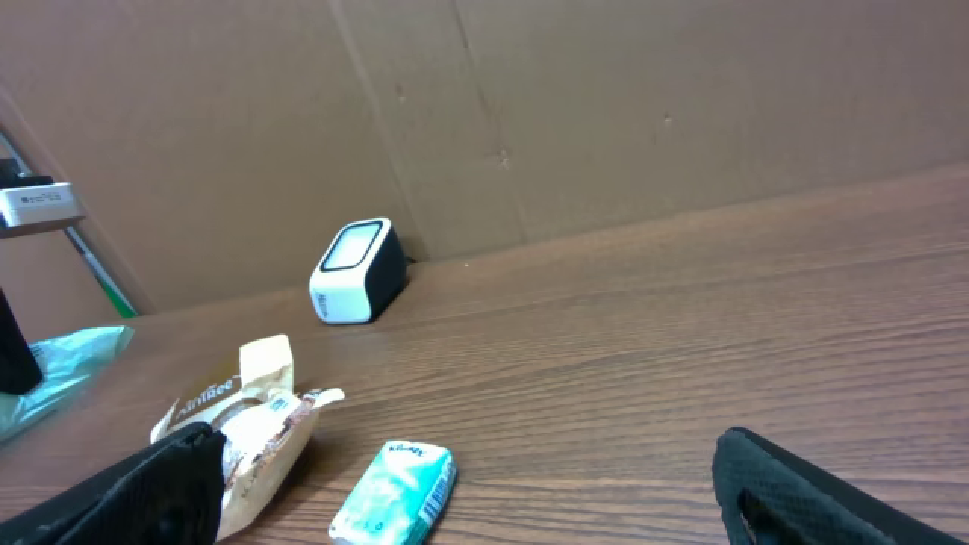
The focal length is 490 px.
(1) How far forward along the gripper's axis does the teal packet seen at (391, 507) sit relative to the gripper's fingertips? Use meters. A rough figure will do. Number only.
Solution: 0.14
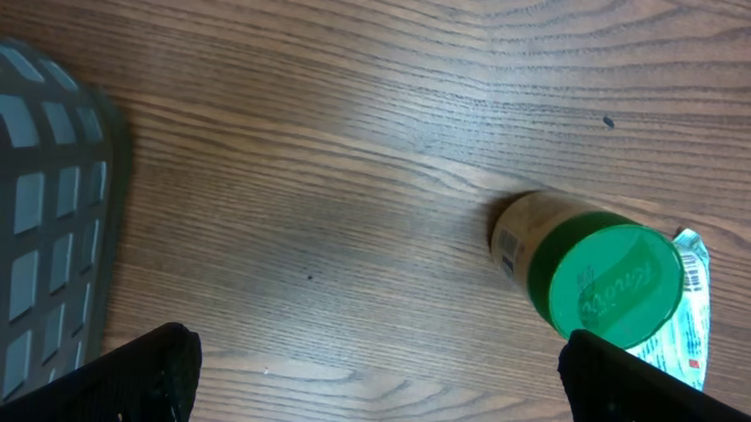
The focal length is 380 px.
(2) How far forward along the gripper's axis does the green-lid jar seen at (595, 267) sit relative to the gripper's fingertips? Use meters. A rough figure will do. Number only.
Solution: 0.08
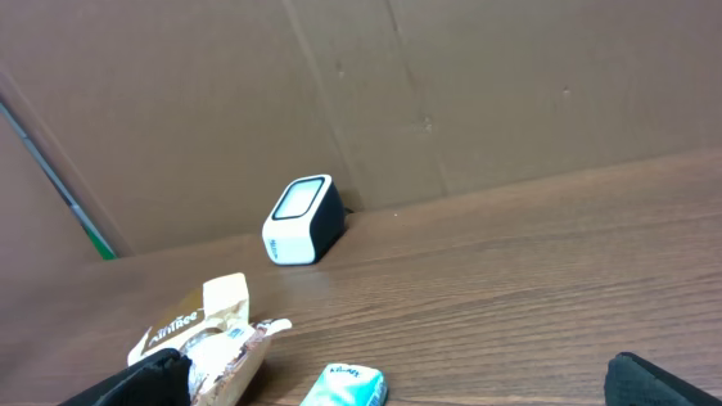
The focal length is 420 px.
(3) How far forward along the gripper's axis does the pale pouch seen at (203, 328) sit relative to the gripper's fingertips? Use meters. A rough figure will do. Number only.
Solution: 0.25
